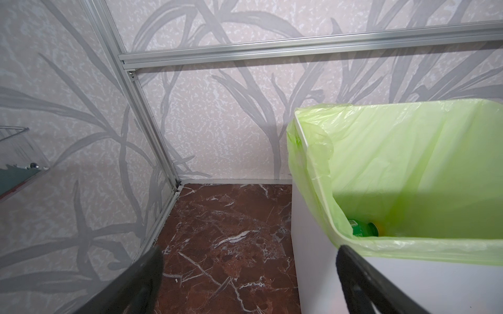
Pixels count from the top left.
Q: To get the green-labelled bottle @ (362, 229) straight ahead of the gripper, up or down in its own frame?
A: down
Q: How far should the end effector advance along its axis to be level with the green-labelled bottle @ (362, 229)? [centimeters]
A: 22.9
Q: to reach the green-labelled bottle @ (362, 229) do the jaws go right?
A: Yes
